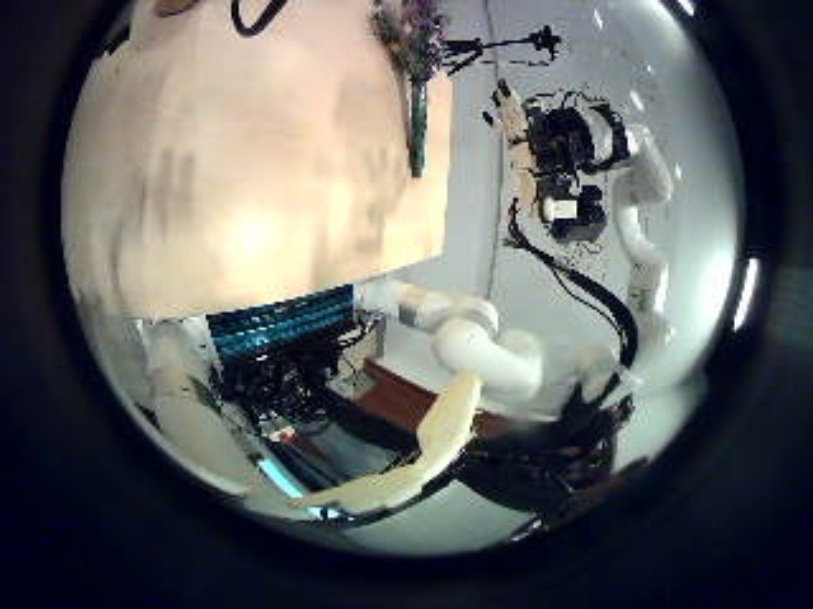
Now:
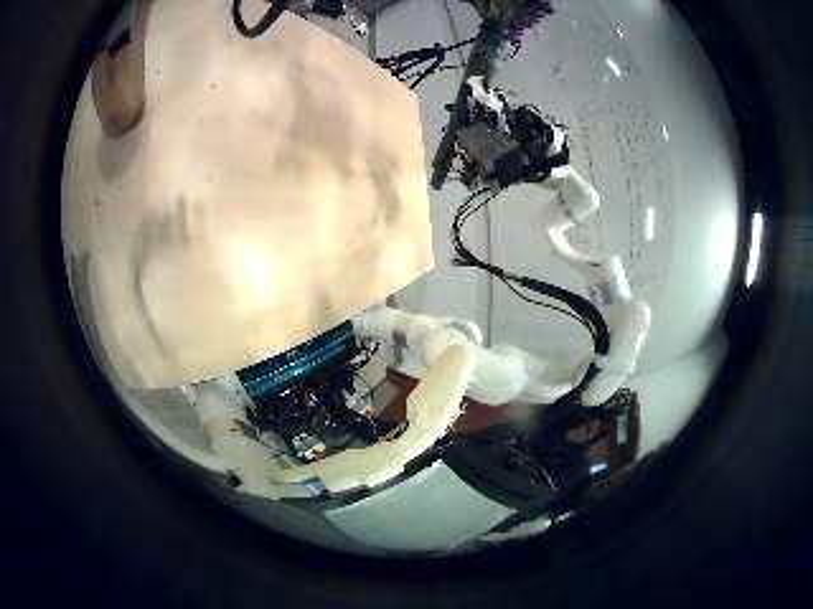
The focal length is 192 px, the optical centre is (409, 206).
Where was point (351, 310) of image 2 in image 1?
[358, 273]
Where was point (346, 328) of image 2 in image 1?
[345, 295]
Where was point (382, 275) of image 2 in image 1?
[395, 244]
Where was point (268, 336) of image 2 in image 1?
[257, 277]
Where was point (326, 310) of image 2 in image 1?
[332, 265]
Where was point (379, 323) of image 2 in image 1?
[384, 297]
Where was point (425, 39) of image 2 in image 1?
[462, 37]
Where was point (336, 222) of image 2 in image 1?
[363, 169]
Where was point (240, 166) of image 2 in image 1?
[281, 76]
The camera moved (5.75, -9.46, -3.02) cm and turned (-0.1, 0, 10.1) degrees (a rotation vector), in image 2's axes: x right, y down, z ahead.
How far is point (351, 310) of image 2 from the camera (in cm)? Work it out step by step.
In image 1: (358, 273)
Lens distortion: too large to triangulate
Depth ≈ 42.0 cm
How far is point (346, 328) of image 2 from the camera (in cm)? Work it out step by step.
In image 1: (345, 295)
Lens distortion: too large to triangulate
Depth ≈ 44.5 cm
